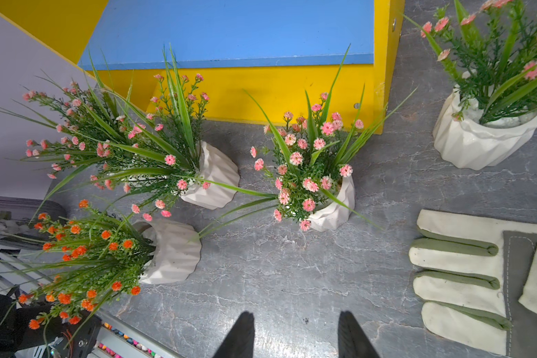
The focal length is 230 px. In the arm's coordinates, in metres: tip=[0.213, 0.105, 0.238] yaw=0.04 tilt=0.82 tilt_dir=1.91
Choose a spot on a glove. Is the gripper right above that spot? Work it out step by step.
Glove: pixel (497, 279)
Spot straight below the gripper: (346, 292)
Error right in the image ≈ 0.162 m
Error up in the image ≈ 0.017 m
Image right, in the arm's axes = (cos(yaw), sin(yaw)) = (cos(0.04), sin(0.04)) = (0.999, 0.040)
Image up, in the arm's axes = (-sin(yaw), cos(yaw)) = (-0.040, 0.999)
Move = error right × image right + error up × image up = 0.162 × (0.999, 0.040) + 0.017 × (-0.040, 0.999) = (0.161, 0.023) m
Goal = tip + move = (0.213, 0.105) + (0.161, 0.023) = (0.374, 0.128) m
Distance to move = √(0.161² + 0.023²) = 0.163 m
Lined up (within 0.02 m)? 0.163 ≥ 0.02, so no
